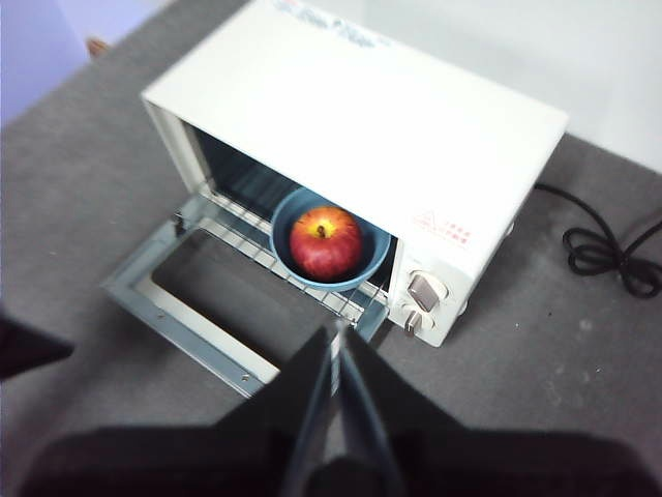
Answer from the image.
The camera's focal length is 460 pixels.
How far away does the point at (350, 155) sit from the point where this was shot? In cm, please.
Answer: 39.0
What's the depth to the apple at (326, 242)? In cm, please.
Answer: 44.2
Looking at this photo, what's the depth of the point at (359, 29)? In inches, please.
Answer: 18.4
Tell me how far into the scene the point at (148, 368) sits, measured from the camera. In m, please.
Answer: 0.538
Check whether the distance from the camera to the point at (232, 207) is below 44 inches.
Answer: yes
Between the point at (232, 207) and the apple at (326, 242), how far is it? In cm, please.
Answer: 18.5
